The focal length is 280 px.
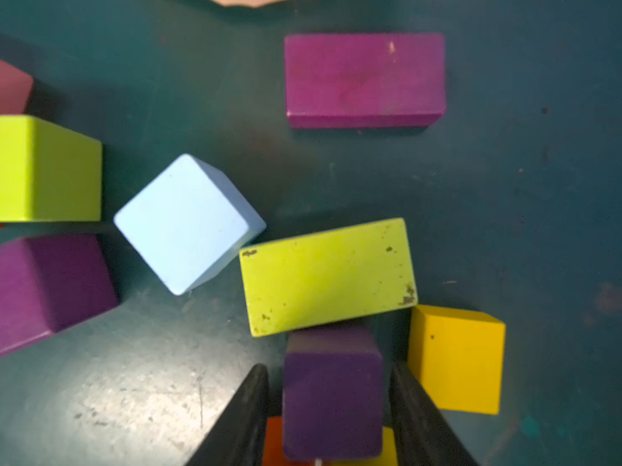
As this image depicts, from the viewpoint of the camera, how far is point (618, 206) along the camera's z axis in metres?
0.115

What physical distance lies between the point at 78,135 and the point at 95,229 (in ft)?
0.113

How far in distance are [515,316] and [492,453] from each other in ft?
0.173

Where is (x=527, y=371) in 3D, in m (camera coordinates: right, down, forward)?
(0.090, 0.053, 0.116)

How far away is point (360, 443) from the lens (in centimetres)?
8.6

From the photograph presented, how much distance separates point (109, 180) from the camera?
116mm

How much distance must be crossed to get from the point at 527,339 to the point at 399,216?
0.071 metres

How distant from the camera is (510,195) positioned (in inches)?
4.55

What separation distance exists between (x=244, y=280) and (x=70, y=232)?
0.074 metres

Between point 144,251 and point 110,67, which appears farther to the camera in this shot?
point 110,67

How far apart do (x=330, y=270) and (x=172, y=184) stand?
2.25 inches

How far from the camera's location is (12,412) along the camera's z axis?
0.118m

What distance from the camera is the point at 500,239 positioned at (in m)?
0.116

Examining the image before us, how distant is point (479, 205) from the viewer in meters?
0.116

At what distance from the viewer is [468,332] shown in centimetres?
10.0

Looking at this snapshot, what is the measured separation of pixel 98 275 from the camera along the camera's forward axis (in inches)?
4.25

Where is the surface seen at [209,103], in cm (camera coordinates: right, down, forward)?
(-4.1, -5.0, 11.7)

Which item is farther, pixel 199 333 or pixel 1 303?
pixel 199 333

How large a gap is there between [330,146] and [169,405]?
0.379ft

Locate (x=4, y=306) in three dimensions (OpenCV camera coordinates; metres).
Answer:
(-0.090, 0.020, 0.089)

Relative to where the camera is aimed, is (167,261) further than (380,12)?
No
